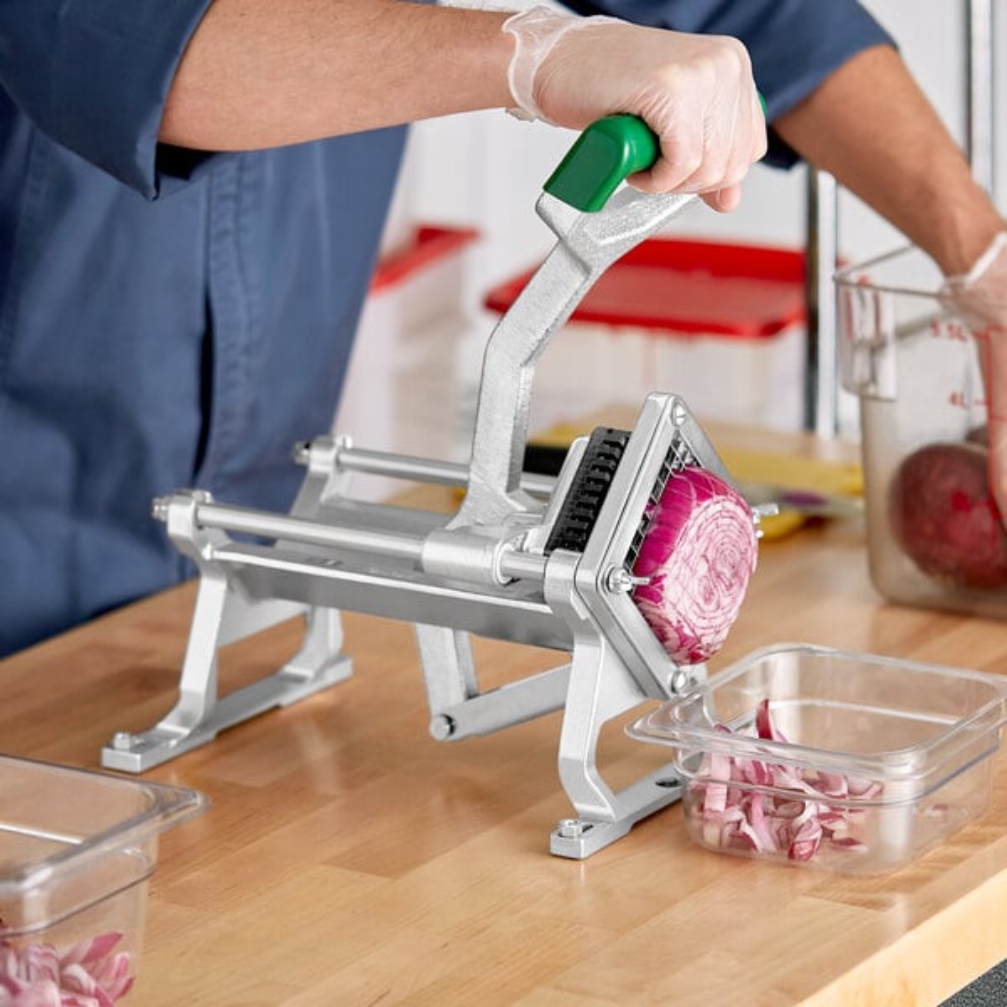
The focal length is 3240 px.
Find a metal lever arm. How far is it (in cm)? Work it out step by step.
Pixel: (536, 333)
Opposite edges: (452, 524), (630, 158)
Size in pixels = sqrt((630 - 452)^2 + (524 - 158)^2) = 407 px
True size ≈ 21.4 cm
Depth = focal length * true size / size in pixels = 3240 * 21.4 / 407 = 170.4 cm
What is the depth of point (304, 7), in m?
1.709
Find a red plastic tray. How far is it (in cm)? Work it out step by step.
Pixel: (690, 289)
Opposite edges: (489, 292), (801, 289)
Size in pixels = sqrt((801 - 489)^2 + (292 - 289)^2) = 312 px
True size ≈ 29.1 cm
Depth = focal length * true size / size in pixels = 3240 * 29.1 / 312 = 302.2 cm
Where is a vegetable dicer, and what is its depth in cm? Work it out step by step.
Pixel: (470, 549)
Opposite edges: (138, 771), (692, 197)
Size in pixels = sqrt((692 - 138)^2 + (771 - 197)^2) = 798 px
True size ≈ 42.2 cm
Depth = focal length * true size / size in pixels = 3240 * 42.2 / 798 = 171.3 cm
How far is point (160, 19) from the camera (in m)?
1.705
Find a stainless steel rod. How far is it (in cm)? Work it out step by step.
Pixel: (344, 537)
Opposite edges: (197, 514), (542, 571)
Size in pixels = sqrt((542 - 197)^2 + (571 - 514)^2) = 350 px
True size ≈ 18.9 cm
Depth = focal length * true size / size in pixels = 3240 * 18.9 / 350 = 175.0 cm
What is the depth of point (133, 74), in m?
1.712
